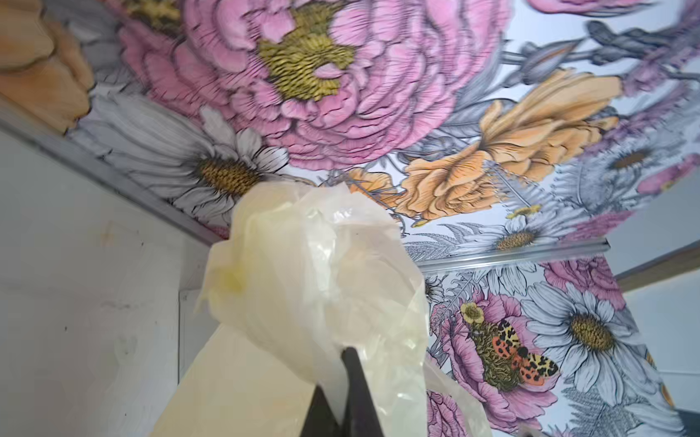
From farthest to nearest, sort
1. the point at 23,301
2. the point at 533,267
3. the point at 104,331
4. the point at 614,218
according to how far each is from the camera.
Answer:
1. the point at 533,267
2. the point at 614,218
3. the point at 104,331
4. the point at 23,301

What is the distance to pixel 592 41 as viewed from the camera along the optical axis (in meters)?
0.292

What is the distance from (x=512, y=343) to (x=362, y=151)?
707 mm

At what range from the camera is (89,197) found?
33.1 cm

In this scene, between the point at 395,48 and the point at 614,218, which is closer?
the point at 395,48

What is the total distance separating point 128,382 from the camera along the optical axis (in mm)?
353

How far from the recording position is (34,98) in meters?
0.278

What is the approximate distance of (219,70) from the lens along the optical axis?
272mm

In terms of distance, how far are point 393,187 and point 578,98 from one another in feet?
0.894

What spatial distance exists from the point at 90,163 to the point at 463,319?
889 mm

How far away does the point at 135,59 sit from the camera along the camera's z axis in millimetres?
253

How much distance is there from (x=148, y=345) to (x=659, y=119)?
791 millimetres

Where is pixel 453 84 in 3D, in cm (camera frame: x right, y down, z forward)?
(11.9, -14.6, 31.9)

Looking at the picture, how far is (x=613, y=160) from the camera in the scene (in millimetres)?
497

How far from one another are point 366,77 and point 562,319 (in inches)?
33.29

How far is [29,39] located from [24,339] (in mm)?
256

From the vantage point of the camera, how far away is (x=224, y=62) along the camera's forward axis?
265mm

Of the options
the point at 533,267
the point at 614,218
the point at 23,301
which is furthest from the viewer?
the point at 533,267

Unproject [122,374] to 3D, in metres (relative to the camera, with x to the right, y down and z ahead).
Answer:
(-0.284, 0.182, 0.347)

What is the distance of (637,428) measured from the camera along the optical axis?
68.2 centimetres

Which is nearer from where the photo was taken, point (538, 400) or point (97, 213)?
point (97, 213)

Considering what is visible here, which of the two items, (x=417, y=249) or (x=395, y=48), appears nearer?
(x=395, y=48)

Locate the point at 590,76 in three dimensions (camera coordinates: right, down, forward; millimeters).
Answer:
(284, -158, 331)
